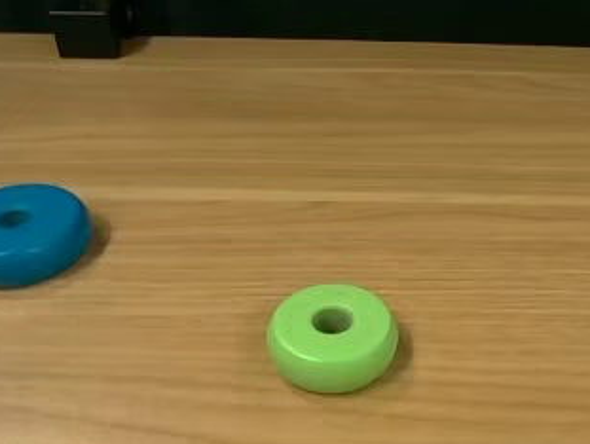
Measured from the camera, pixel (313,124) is 19.1 in away.
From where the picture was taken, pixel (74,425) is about 11.4 in away.
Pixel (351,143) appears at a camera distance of 18.2 in.
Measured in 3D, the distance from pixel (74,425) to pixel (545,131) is 12.9 in.
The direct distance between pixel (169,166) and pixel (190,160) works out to 0.5 in.
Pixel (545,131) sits 18.2 in from the camera.
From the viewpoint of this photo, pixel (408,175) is 16.9 in away.
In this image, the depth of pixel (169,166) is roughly 17.7 in.
